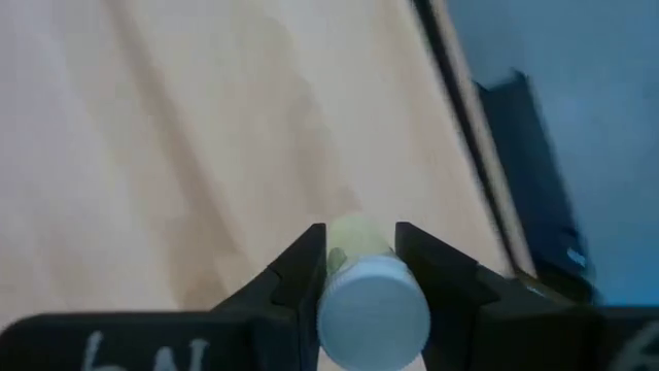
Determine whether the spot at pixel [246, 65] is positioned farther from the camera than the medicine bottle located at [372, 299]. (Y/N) Y
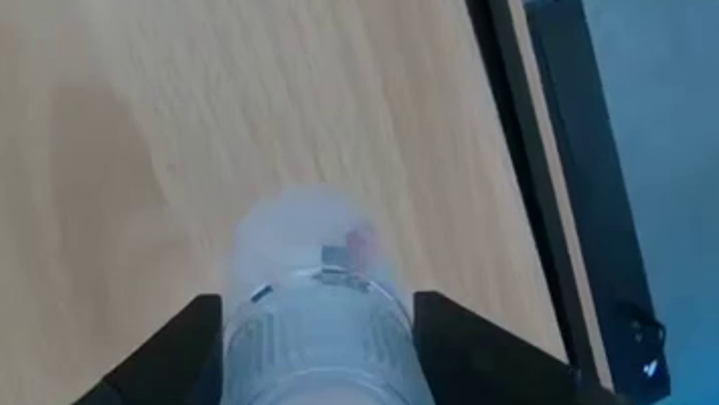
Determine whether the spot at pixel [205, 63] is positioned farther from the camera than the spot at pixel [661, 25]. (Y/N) N
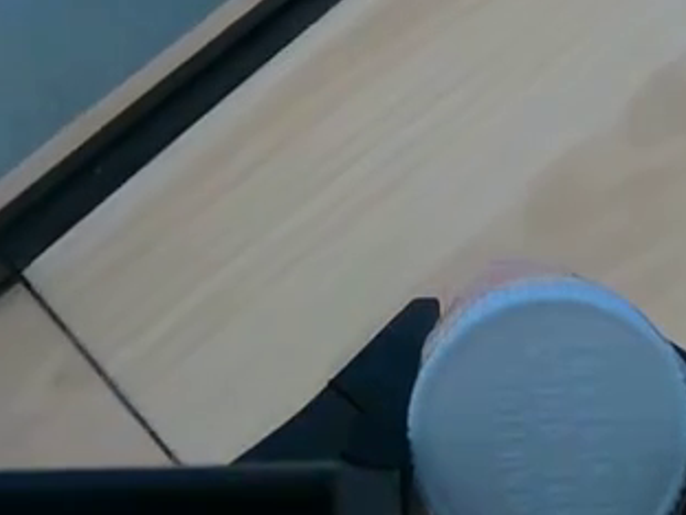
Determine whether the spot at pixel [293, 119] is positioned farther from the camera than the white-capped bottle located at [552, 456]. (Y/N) Y
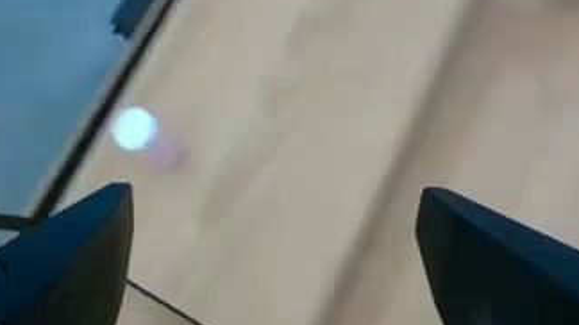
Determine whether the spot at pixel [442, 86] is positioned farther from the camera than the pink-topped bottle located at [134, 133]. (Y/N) Y
